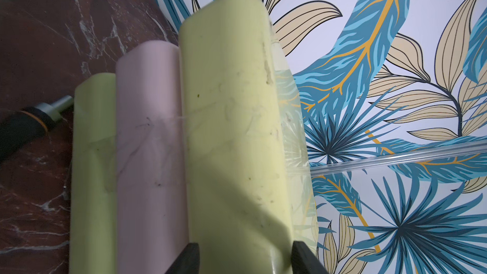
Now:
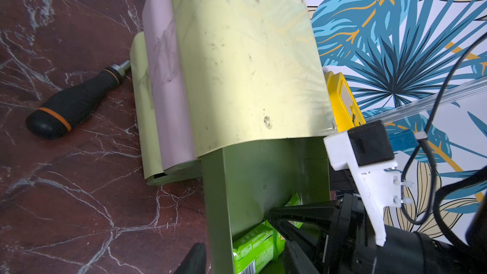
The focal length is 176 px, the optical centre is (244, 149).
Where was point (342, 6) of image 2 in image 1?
[307, 83]
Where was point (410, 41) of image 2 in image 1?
[345, 122]
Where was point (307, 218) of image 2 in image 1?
moved
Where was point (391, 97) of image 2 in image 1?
[325, 156]
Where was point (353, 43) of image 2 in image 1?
[308, 112]
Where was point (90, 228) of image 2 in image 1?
out of view
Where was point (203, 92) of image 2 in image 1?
[235, 258]
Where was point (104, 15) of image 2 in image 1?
[38, 19]
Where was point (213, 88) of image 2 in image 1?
[254, 261]
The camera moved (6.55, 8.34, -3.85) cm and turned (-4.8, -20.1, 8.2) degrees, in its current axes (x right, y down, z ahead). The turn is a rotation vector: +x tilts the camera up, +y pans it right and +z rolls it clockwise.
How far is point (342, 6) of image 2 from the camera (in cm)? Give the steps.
Match in image 1: (307, 83)
Lens distortion: small, but non-square pixels can throw off triangulation
Estimated depth ≈ 43.9 cm
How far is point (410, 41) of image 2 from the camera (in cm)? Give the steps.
Match in image 1: (345, 122)
Lens distortion: small, but non-square pixels can throw off triangulation
Estimated depth ≈ 49.2 cm
